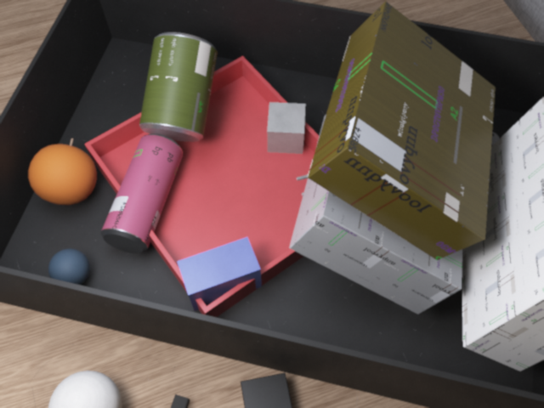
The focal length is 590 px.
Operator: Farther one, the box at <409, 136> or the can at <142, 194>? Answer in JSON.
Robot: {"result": "can"}
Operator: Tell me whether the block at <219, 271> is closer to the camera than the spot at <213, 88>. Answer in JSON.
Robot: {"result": true}
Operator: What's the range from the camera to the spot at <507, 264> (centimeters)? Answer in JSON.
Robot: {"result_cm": 52.1}
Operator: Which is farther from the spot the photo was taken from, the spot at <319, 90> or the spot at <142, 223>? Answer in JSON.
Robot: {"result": "spot at <319, 90>"}
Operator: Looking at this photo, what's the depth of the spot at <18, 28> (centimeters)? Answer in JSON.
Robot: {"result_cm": 84.3}
